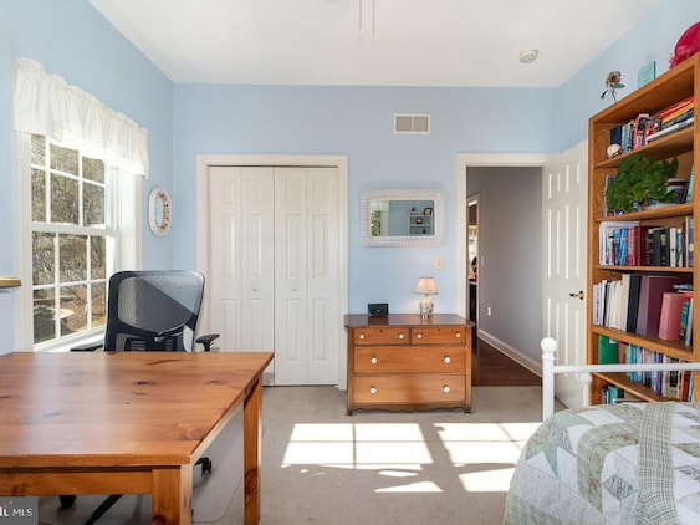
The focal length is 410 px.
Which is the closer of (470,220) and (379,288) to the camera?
(379,288)

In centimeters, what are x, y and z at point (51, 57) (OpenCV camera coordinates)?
(-152, -104, 208)

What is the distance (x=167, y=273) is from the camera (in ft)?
7.24

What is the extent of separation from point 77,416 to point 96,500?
52.3 inches

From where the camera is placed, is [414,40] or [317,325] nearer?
[414,40]

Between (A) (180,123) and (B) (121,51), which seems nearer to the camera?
(B) (121,51)

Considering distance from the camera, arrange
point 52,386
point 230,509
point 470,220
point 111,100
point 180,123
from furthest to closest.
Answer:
point 470,220 > point 180,123 > point 111,100 > point 230,509 > point 52,386

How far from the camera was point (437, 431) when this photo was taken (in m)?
2.75

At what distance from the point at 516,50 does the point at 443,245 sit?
156 cm

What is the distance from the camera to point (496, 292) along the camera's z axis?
17.7 ft

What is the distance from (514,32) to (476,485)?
2768 millimetres

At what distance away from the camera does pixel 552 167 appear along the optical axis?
3.36 m

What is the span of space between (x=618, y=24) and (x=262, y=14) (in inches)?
88.3

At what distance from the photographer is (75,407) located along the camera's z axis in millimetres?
1119

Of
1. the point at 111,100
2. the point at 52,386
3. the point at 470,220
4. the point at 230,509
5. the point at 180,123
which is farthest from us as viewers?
the point at 470,220

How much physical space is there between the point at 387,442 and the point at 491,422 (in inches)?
32.9

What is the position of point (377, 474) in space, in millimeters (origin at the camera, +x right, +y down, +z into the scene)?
(149, 1147, 2207)

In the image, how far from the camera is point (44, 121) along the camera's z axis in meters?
1.93

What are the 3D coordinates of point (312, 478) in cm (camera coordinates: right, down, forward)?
(-20, 115, 218)

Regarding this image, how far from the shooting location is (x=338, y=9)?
245 cm

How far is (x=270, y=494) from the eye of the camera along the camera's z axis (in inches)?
80.0

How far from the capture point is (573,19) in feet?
8.32

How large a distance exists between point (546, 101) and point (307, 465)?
345 centimetres
